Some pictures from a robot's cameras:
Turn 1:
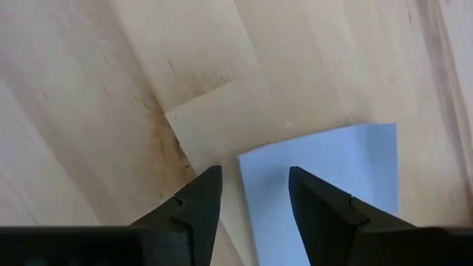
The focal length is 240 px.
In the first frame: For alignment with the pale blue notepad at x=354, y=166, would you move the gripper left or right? right
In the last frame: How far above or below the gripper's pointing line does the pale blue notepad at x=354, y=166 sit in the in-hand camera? 0.3 cm up
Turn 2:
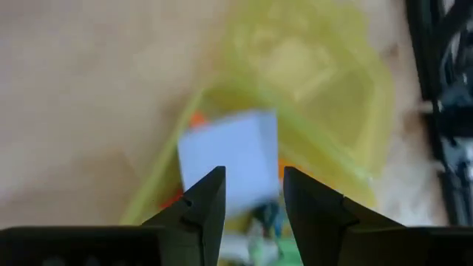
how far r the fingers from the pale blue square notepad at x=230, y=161 5.3 cm
